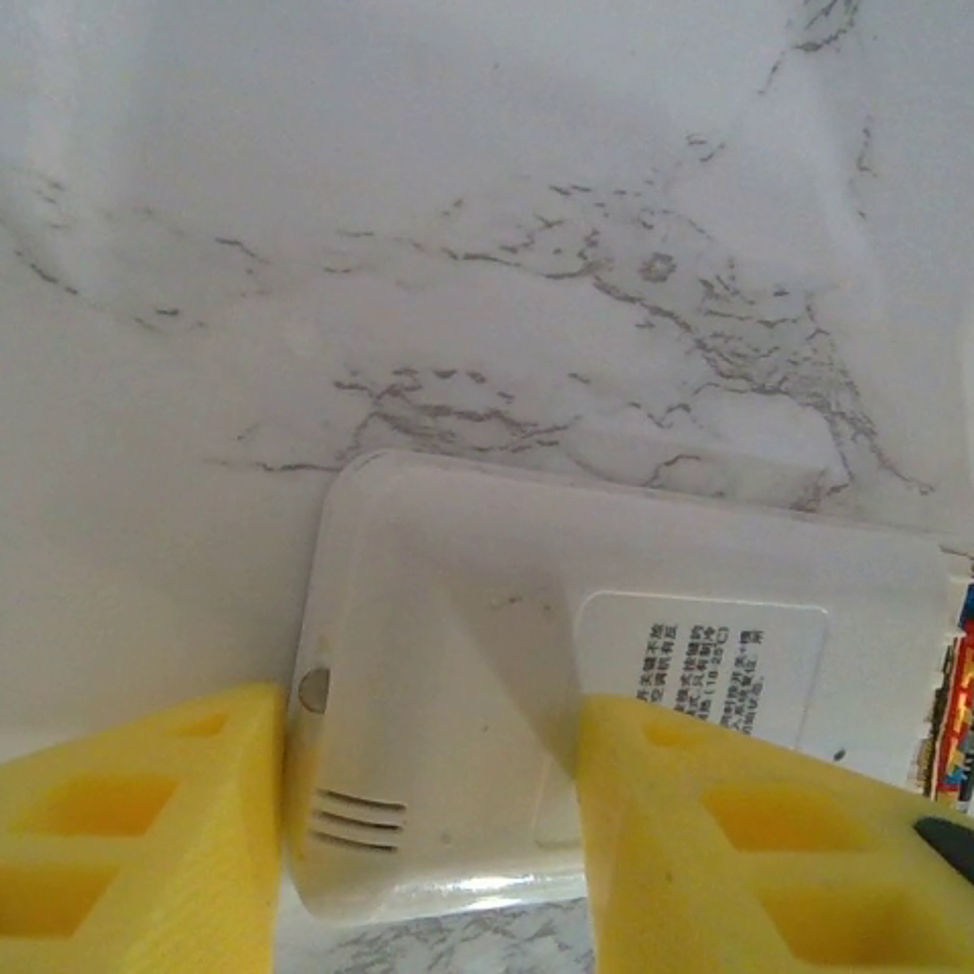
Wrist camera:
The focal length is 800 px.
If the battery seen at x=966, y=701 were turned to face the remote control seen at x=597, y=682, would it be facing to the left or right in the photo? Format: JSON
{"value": "left"}
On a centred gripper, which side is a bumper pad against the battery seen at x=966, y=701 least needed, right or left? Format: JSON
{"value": "left"}
